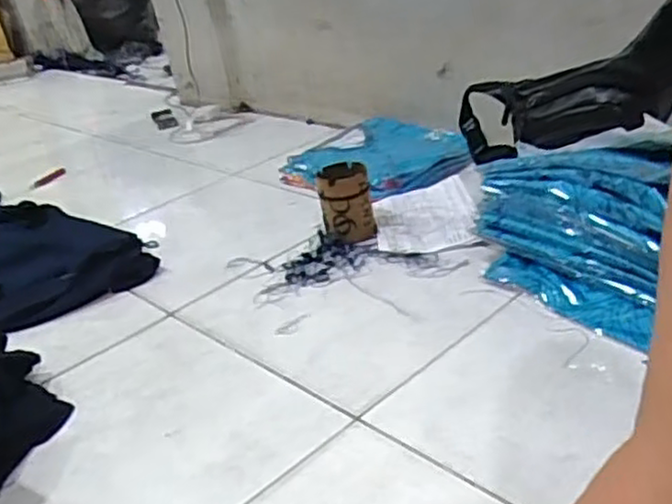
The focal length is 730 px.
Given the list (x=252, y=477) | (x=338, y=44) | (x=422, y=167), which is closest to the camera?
(x=252, y=477)

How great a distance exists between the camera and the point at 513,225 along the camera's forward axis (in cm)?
97.1

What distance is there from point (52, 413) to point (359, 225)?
1.694 feet

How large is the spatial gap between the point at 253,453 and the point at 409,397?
18.1 centimetres

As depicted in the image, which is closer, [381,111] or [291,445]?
[291,445]

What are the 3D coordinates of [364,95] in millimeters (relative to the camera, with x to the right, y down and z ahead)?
(61, -320, 1511)

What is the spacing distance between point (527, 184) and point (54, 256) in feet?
2.65

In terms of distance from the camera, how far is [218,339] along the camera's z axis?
98.0cm

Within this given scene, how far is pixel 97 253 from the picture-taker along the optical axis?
1245 millimetres

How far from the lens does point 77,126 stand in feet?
6.80

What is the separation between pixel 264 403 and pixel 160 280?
378 mm

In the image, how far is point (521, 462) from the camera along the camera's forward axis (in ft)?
2.27

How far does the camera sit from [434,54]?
1394mm

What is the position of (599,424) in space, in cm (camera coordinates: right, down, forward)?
(26.5, 17.3, 71.0)

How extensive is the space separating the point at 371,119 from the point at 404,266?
1.811 ft

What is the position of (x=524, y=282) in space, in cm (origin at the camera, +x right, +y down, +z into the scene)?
(25.2, 4.1, 95.8)

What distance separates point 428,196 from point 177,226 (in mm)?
439

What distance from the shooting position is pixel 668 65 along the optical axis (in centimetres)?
89.7

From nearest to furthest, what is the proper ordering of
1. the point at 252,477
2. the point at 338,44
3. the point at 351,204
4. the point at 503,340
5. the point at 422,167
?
the point at 252,477
the point at 503,340
the point at 351,204
the point at 422,167
the point at 338,44

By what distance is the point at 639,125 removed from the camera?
0.88 metres

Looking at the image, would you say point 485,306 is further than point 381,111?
No

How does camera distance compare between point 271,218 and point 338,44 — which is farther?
point 338,44

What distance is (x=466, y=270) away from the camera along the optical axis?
1.03 m
